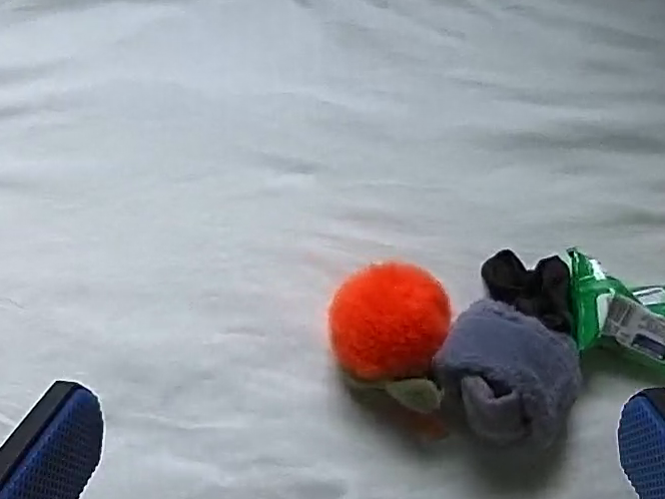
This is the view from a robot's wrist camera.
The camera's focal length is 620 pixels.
If some code reports x(the orange pom-pom) > x(the green wipes pack) for this photo, which way across the image, left or right, does its x-axis run? -> Left
In which direction, leftward or rightward from the camera, would a sideways sweep of the green wipes pack bring it into contact with the orange pom-pom? -> Leftward
